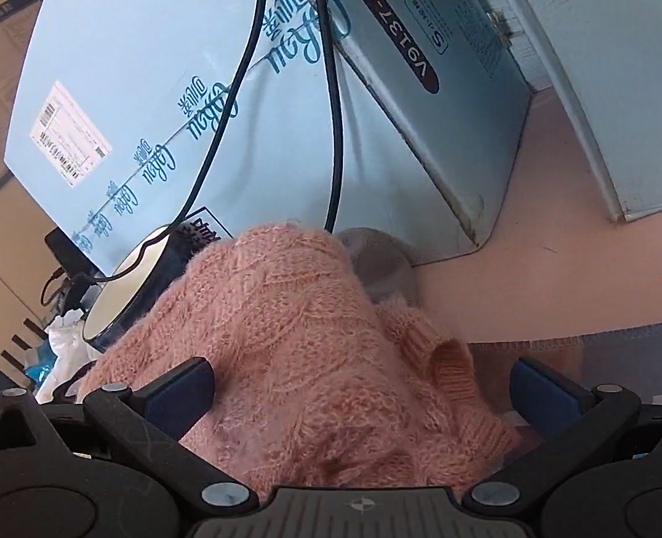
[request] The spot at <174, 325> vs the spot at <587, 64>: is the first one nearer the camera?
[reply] no
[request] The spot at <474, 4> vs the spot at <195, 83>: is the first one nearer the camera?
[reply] no
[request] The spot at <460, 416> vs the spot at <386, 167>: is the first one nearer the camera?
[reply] yes
